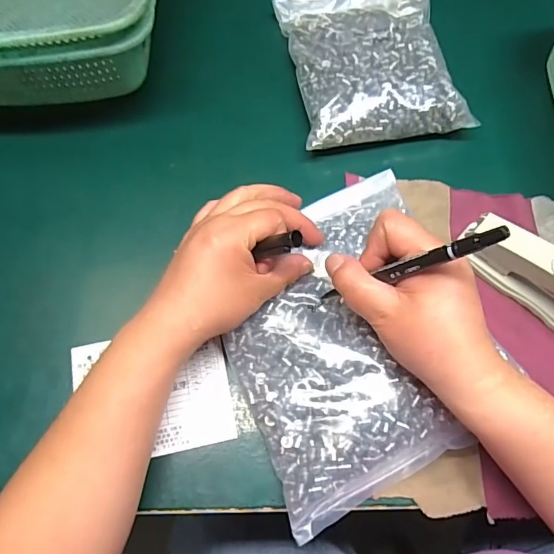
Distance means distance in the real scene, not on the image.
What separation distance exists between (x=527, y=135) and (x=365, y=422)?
30.5 cm

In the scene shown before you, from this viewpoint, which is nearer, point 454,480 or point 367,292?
point 367,292

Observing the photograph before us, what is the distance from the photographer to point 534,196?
39.8 centimetres

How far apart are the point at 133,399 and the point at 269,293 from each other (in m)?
0.108

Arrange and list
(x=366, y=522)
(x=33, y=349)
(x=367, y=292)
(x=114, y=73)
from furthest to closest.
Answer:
(x=366, y=522) → (x=114, y=73) → (x=33, y=349) → (x=367, y=292)

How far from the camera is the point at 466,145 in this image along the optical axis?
1.386ft

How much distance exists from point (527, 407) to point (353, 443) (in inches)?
4.04

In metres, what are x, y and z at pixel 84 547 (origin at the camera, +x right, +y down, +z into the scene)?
(-0.107, 0.150, 0.252)

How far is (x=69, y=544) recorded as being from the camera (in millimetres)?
247

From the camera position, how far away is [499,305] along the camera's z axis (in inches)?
13.98

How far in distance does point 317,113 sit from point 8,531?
0.362 metres

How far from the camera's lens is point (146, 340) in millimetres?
278

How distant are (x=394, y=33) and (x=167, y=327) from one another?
1.080 ft

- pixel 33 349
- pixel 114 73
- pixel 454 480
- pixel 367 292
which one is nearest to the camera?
pixel 367 292

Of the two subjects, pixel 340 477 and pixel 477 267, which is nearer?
pixel 340 477

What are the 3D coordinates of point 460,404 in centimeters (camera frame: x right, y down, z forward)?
(10.3, 7.1, 25.3)

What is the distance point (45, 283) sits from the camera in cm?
37.2

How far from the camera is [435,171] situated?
429 millimetres

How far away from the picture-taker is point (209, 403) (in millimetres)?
328

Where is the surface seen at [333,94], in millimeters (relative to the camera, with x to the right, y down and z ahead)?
(48, -154, 397)

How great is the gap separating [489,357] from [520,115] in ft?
0.896

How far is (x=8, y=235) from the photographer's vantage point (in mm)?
394

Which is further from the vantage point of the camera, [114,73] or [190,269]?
[114,73]
